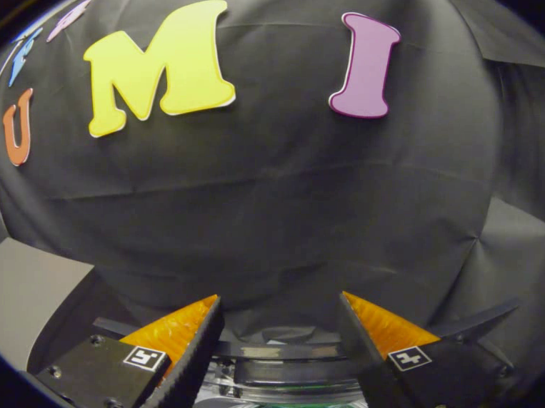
### the camera and the surface at 176,362 more than 14 centimetres apart?
no

### From where this photo was taken, how far away is the surface at 286,95 in centimetres?
37.9 centimetres

### Range to the surface at 348,173 in centimetres?
46.3 centimetres

